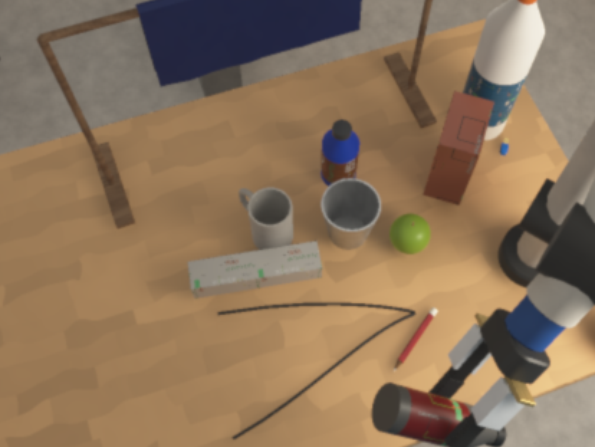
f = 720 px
Operator: Checking: how far is the bottle at pixel (506, 53) from my camera right now?
Robot: 105.1 centimetres
Operator: How much is the distance from the mug at pixel (269, 212) to the box at pixel (255, 269)?
Robot: 10.9 centimetres
Operator: From this vantage point, how far off is the cup at pixel (349, 212)?
Robot: 117.4 centimetres
Operator: Quick one: depth of the box at pixel (255, 269)?
Robot: 110.2 centimetres
Operator: Please compute the straight-line distance between the surface at (482, 105) and the bottle at pixel (506, 53).
Robot: 8.4 centimetres
Operator: If you measured from the camera, would the surface at (362, 186) or the surface at (574, 444) be closer?
Robot: the surface at (362, 186)
